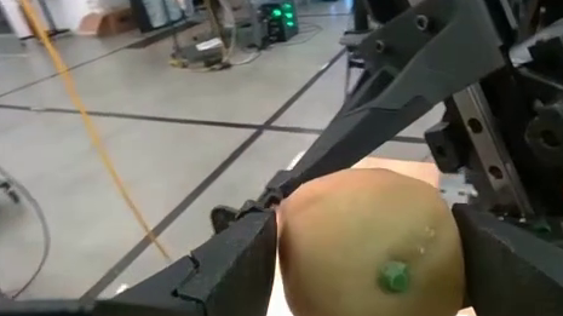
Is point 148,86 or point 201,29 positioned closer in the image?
point 148,86

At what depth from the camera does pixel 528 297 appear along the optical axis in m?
0.068

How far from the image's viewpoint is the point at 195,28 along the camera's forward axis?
17.361 ft

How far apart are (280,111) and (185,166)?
37.55 inches

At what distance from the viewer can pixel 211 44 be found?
4.870 m

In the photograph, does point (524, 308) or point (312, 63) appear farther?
point (312, 63)

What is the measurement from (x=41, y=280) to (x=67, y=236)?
12.74 inches

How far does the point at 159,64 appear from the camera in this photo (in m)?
5.147

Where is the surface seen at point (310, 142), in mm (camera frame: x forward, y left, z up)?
(2808, -215, 114)

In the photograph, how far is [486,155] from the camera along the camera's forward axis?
0.139 meters

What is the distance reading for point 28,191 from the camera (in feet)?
9.163

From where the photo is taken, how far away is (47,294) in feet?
6.282

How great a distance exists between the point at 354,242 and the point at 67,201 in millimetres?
2880

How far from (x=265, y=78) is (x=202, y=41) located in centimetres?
135.5

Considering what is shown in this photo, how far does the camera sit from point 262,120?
324.8 cm

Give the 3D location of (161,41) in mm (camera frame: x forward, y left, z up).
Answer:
(5862, 1720, 1691)

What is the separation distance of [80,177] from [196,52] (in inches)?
98.72

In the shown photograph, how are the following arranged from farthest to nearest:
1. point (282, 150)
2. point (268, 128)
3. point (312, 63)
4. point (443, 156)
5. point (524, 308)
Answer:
point (312, 63)
point (268, 128)
point (282, 150)
point (443, 156)
point (524, 308)

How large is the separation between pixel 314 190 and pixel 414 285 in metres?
0.032

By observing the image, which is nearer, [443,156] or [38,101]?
[443,156]

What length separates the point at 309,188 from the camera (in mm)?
99

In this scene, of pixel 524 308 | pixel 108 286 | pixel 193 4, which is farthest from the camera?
pixel 193 4

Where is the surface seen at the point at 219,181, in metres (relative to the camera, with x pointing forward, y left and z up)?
(2.574, 0.386, -0.146)
